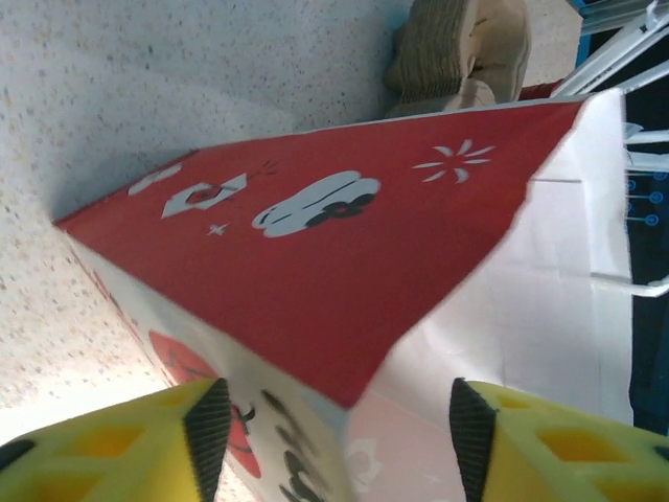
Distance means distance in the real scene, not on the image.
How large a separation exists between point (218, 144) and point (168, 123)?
0.121 feet

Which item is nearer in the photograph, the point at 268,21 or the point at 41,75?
the point at 41,75

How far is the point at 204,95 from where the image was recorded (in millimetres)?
296

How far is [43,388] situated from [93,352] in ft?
0.111

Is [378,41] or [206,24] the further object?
[378,41]

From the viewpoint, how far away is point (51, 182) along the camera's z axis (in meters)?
0.245

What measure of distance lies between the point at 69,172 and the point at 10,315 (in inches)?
3.66

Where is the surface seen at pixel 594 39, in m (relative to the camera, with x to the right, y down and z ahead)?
(0.464, -0.377, 0.718)

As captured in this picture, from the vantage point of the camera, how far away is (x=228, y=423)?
0.303 ft

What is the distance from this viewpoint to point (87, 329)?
269 millimetres

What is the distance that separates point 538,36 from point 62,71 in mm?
621

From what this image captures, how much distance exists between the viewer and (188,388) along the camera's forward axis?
0.083m

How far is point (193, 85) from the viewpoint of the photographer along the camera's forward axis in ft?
0.952

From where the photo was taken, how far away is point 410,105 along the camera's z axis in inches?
14.05

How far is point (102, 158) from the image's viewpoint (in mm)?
261

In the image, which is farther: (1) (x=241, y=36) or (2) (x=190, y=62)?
(1) (x=241, y=36)

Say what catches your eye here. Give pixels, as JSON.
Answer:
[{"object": "bag", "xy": [335, 273]}]

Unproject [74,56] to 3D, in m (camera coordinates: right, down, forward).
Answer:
(-0.157, -0.117, 0.243)
